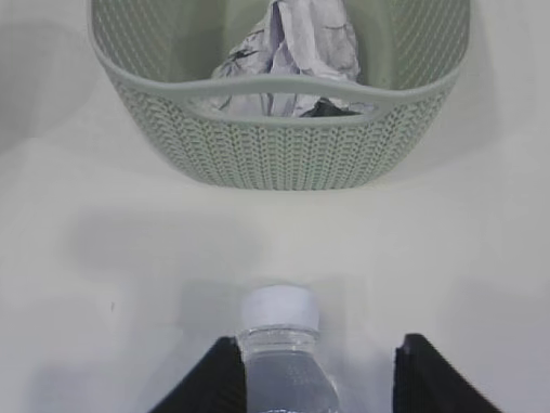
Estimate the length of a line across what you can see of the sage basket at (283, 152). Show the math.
Physical span ≈ 12.6 cm
Edge pixels: (119, 95), (447, 95)
Span in the image = 447 − 119 = 328 px
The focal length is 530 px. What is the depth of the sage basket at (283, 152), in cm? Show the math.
Distance = focal length × physical span / span in the image = 530 × 12.6 / 328 = 20.4 cm
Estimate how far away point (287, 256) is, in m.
0.262
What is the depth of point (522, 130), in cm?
30.2
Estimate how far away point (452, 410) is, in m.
0.085
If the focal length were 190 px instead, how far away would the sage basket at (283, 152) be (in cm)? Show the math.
Distance = focal length × physical span / span in the image = 190 × 12.6 / 328 = 7.3 cm
